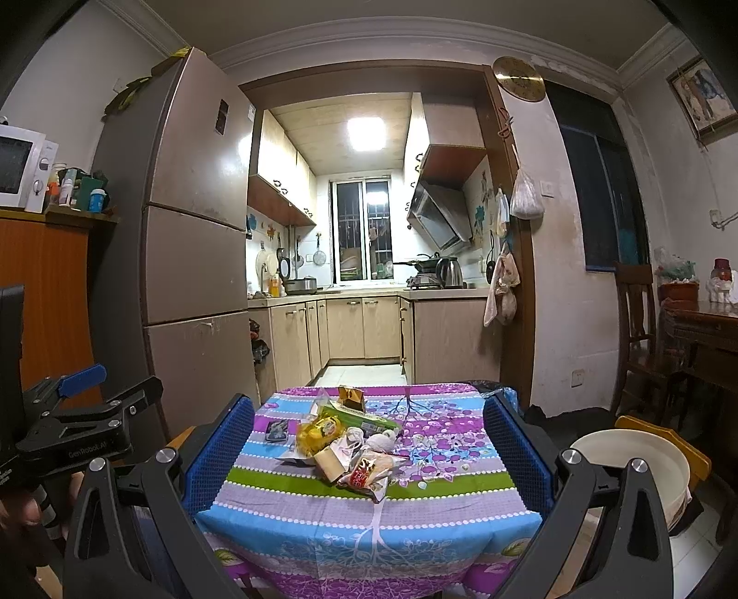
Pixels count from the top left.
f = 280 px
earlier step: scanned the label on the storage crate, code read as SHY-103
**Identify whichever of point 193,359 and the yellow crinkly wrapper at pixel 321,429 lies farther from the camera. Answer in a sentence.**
Of point 193,359 and the yellow crinkly wrapper at pixel 321,429, the one sitting further away is point 193,359.

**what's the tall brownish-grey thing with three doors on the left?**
a fridge

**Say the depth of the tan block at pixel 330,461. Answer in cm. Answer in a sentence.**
The camera's distance to the tan block at pixel 330,461 comes out to 37 cm.

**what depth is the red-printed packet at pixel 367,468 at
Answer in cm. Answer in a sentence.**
Seen from the camera, the red-printed packet at pixel 367,468 lies at a depth of 35 cm.

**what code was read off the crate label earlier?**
SHY-103

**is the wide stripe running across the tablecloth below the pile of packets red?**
no, that stripe is green.

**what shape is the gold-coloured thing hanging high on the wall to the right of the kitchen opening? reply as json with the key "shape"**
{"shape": "round"}

